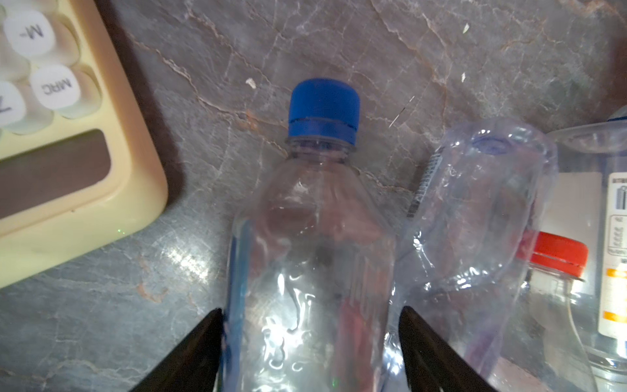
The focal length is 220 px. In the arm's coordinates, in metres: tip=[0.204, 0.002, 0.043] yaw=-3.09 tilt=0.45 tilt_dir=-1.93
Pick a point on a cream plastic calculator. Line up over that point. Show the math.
Cream plastic calculator: at (68, 169)
Going straight down, the gripper lands at: (296, 281)
Gap right in the image ≈ -0.096 m
Gap up in the image ≈ 0.061 m
Image right, in the arm's axes = (cos(yaw), sin(yaw)) = (cos(-3.09), sin(-3.09)) = (-0.999, -0.052)
Image up, in the arm's axes = (-sin(yaw), cos(yaw)) = (0.052, -0.999)
Move = gap right × image right + gap up × image up = -0.096 × (-0.999, -0.052) + 0.061 × (0.052, -0.999) = (0.099, -0.056) m
Goal = tip + move = (0.204, 0.002) + (0.099, -0.056) = (0.303, -0.054) m
Length of the move = √(0.099² + (-0.056)²) = 0.114 m
Lined up already (within 0.02 m)? 0.114 ≥ 0.02, so no
